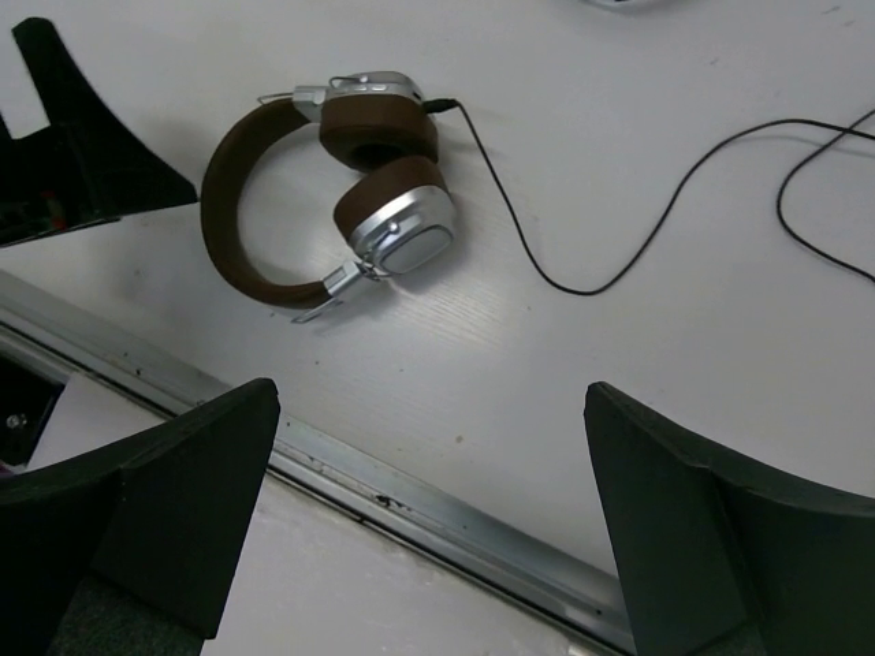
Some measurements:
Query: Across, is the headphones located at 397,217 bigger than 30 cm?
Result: No.
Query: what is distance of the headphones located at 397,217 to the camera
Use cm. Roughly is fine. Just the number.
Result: 31
